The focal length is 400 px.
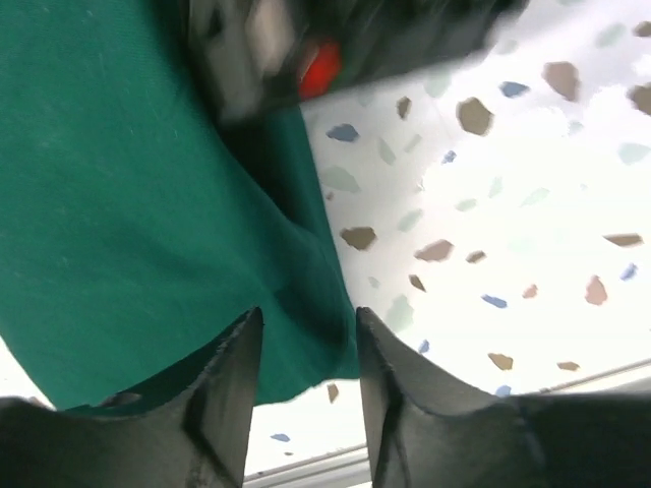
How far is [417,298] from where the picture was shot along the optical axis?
0.778 ft

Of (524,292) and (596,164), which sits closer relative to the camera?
(596,164)

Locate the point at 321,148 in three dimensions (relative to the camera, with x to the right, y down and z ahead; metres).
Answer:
(-0.005, -0.052, 0.210)

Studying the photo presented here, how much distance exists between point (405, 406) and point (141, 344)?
0.16 m

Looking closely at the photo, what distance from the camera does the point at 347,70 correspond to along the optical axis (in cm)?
7.1

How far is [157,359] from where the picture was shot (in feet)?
0.63

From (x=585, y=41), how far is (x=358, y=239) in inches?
5.55

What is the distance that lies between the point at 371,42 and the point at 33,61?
14.8cm

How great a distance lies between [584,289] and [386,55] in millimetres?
204

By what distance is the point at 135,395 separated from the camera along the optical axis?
7.3 centimetres

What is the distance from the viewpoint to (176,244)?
0.526ft

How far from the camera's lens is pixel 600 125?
0.608ft

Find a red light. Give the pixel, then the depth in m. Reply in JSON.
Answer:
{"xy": [321, 60], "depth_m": 0.068}

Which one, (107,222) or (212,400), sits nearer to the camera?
(212,400)

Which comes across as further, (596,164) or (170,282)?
(596,164)

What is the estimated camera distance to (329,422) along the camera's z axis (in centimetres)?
29.0

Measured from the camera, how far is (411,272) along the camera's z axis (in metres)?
0.23

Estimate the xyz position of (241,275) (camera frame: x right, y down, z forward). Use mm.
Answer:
(-35, 11, 153)
